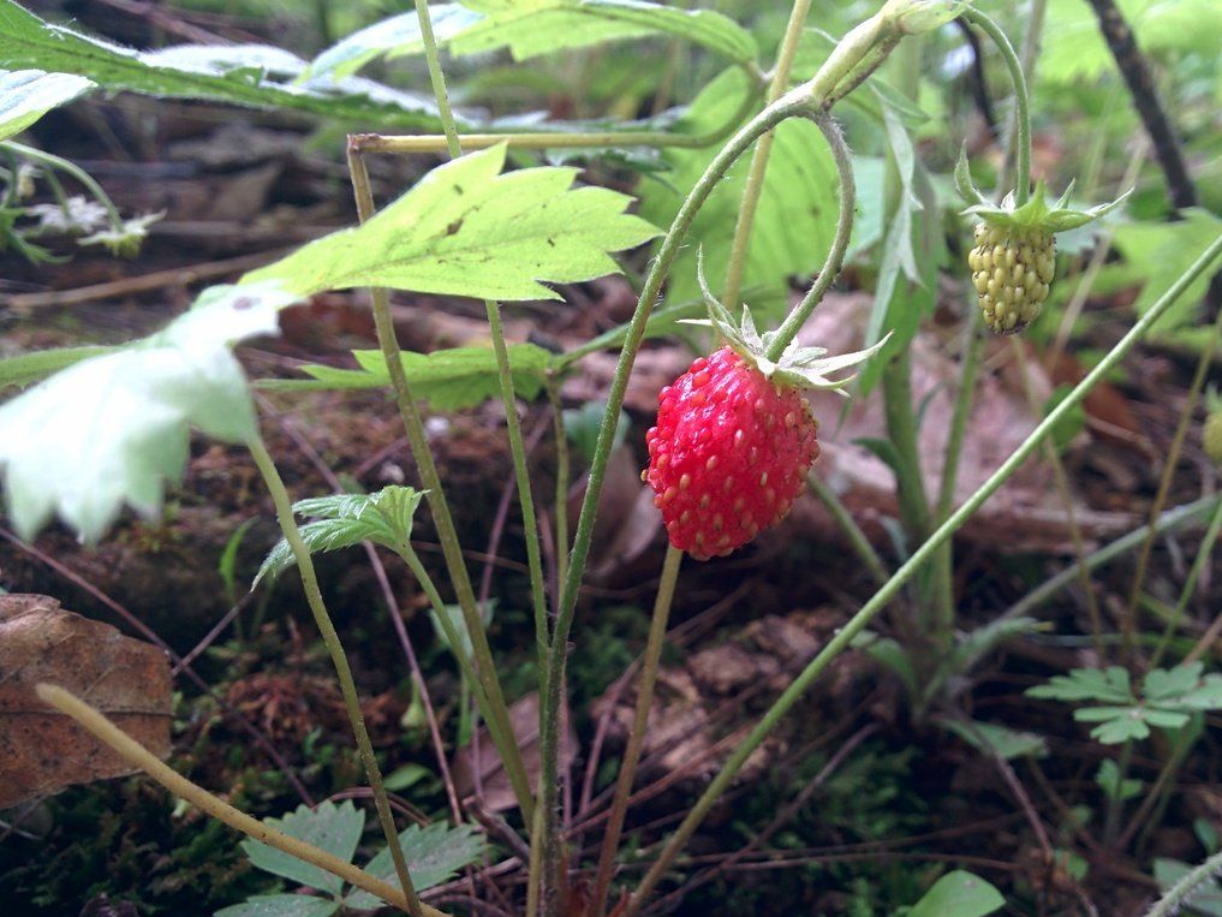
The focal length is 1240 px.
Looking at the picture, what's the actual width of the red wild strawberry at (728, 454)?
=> 13 mm.
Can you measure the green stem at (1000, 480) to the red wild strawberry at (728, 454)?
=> 27 mm.
